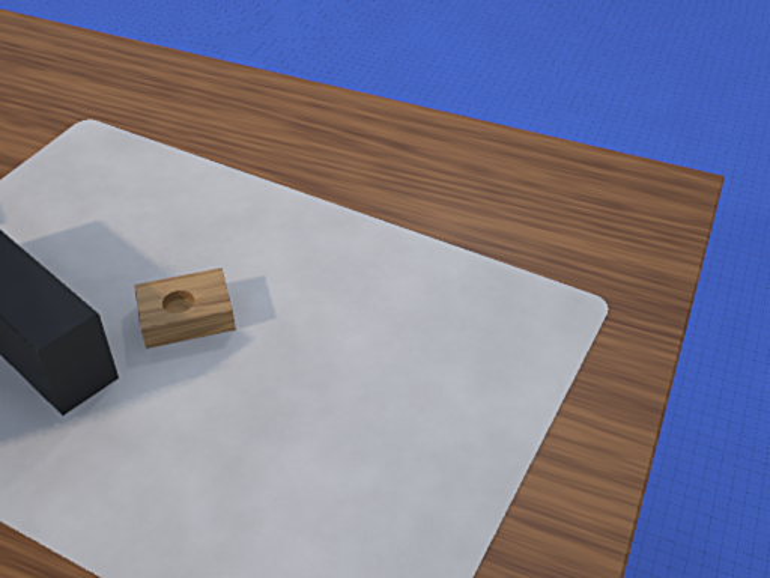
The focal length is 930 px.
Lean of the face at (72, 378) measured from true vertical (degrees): 0°
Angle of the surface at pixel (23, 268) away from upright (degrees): 90°
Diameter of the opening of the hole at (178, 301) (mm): 22 mm
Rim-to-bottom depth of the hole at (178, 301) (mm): 8 mm
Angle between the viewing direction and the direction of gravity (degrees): 45°
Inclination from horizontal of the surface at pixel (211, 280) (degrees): 0°
